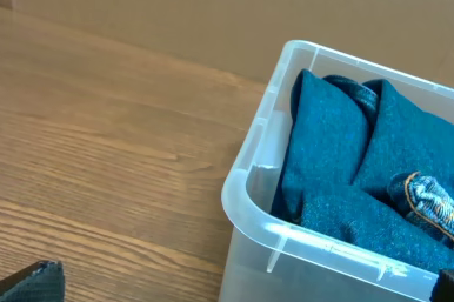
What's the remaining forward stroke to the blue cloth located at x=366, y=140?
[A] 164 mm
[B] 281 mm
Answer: [A]
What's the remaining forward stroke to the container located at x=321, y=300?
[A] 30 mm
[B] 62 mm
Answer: [B]
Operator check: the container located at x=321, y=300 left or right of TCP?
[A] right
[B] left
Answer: [A]
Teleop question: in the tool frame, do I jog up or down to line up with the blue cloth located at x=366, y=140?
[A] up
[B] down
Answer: [B]
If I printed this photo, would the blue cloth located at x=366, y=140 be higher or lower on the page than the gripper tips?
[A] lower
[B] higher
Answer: [B]
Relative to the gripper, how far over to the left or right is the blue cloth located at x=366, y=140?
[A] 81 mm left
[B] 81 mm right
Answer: [B]
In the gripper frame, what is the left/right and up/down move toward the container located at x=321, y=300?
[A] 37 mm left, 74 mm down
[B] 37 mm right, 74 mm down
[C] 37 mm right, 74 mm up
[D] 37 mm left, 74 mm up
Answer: [B]
